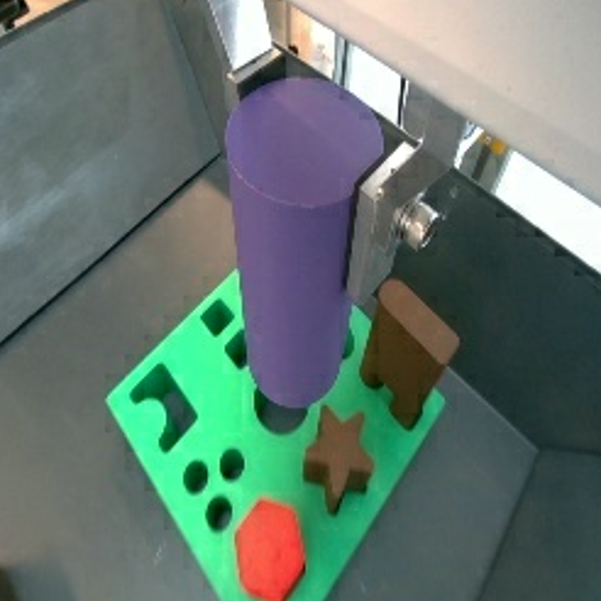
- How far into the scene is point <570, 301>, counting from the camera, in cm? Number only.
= 31.8
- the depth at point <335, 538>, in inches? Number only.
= 12.3
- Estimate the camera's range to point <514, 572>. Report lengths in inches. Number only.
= 13.2
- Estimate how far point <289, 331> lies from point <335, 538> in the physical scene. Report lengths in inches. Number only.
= 8.4
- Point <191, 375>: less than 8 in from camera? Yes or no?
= no
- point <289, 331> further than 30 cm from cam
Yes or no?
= no
